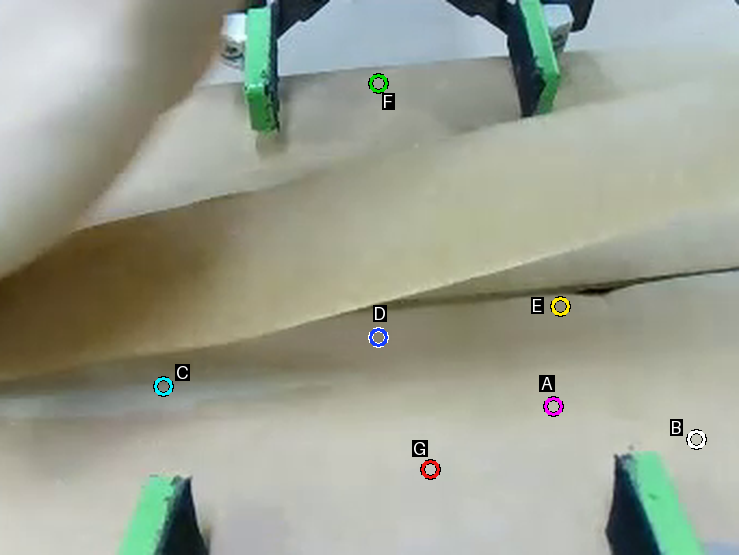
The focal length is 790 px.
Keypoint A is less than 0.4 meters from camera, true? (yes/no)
Yes.
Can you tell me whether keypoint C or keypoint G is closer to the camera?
Keypoint G.
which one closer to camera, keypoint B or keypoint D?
Keypoint B.
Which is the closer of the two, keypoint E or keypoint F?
Keypoint E.
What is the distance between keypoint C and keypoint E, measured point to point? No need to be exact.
0.10 meters.
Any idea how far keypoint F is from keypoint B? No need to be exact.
0.19 meters.
